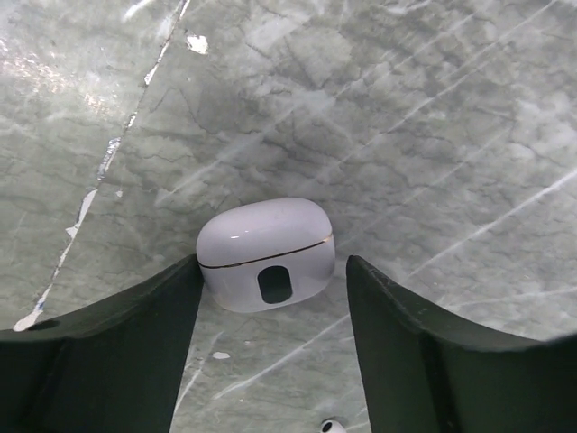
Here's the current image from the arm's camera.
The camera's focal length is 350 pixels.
- camera range to the charging case at [266, 253]: 0.128 m.
- pixel [161, 399]–the charging case at [266, 253] distance: 0.056 m.
- distance camera to pixel [525, 171]: 0.162 m.
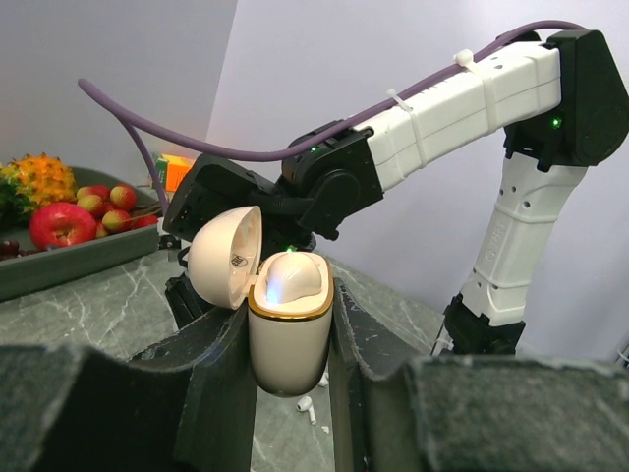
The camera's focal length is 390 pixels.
- camera range to the charging case at [290, 339]: 0.095 m.
- the charging case at [290, 339]–pixel [356, 308] distance: 0.023 m.
- distance camera to pixel [356, 308]: 0.108 m.
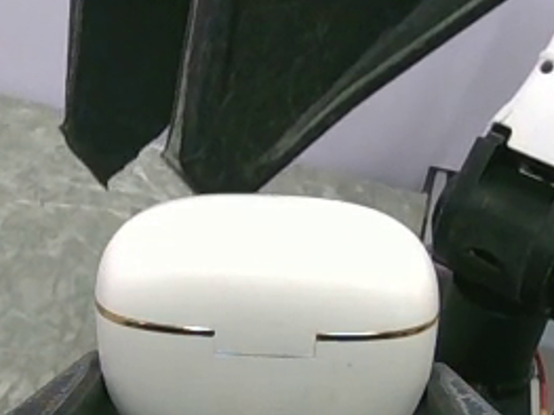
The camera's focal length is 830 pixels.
- camera range to the closed charging case at [266, 325]: 0.117 m.
- pixel [502, 127]–the closed charging case at [266, 325] distance: 0.342 m.
- distance camera to pixel [502, 127]: 0.432 m.
